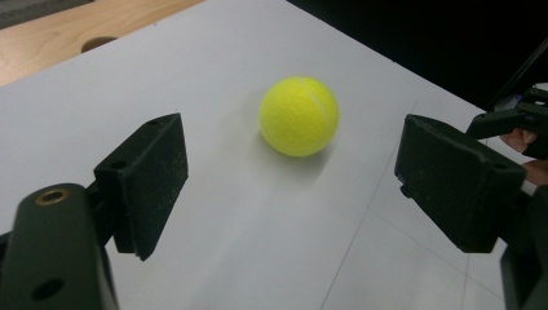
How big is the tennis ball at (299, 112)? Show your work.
Physical size ≈ 6.2 cm
Endpoints: (299, 76), (299, 155)
Size in pixels = 155 - 76 = 79 px
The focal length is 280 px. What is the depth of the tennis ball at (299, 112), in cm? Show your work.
Depth = focal length · physical size / size in pixels = 280 · 6.2 / 79 = 22.0 cm
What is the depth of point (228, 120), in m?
0.264
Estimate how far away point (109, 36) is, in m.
0.324
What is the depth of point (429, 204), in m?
0.088
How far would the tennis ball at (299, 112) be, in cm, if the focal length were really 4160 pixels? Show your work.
Depth = focal length · physical size / size in pixels = 4160 · 6.2 / 79 = 326.5 cm
